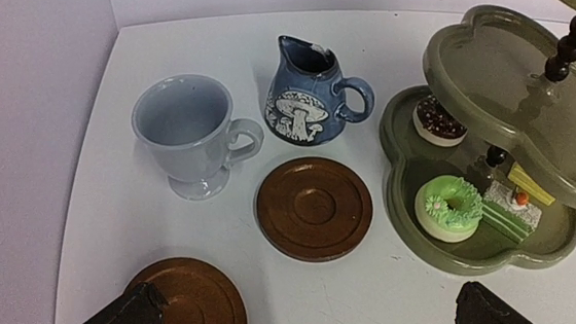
Prompt: Can you estimate how wide the brown coaster at [315, 210] actually is?
[A] 4.0cm
[B] 17.7cm
[C] 10.8cm
[D] 6.5cm
Response: C

Prompt: Quick one: depth of the brown coaster at [315, 210]?
[A] 110.2cm
[B] 17.7cm
[C] 59.9cm
[D] 32.6cm
Response: D

